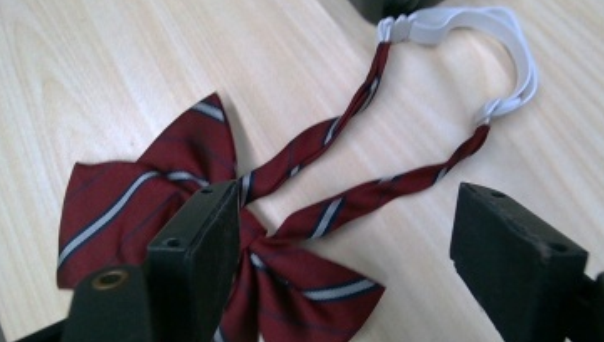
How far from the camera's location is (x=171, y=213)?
6.53 inches

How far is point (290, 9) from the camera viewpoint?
7.72 inches

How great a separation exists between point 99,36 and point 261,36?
0.301 ft

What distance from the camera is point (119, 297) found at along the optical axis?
0.061m

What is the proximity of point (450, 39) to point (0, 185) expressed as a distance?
24.3cm

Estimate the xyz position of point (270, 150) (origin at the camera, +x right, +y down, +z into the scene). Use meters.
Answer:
(-0.015, -0.010, 0.180)

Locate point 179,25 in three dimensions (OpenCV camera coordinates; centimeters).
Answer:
(-6.6, -7.9, 20.1)

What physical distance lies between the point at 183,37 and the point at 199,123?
5.6 centimetres

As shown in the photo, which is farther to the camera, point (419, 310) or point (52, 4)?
point (52, 4)

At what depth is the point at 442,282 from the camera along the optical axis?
158 mm

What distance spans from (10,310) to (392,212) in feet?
0.615

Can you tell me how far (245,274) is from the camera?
15.6 centimetres

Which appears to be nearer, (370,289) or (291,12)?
(370,289)

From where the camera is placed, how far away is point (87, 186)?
6.97 inches

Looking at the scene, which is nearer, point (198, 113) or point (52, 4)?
point (198, 113)

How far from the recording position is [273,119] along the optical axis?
0.602 feet

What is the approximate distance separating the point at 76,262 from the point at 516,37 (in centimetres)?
23.4

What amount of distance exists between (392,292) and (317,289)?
3.7 cm

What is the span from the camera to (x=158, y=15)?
0.204m

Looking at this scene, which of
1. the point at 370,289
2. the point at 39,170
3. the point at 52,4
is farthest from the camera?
the point at 52,4

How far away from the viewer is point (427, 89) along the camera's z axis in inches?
7.03

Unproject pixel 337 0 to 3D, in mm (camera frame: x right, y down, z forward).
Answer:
(19, -91, 194)

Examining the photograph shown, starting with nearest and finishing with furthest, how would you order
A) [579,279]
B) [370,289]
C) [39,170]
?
[579,279] → [370,289] → [39,170]
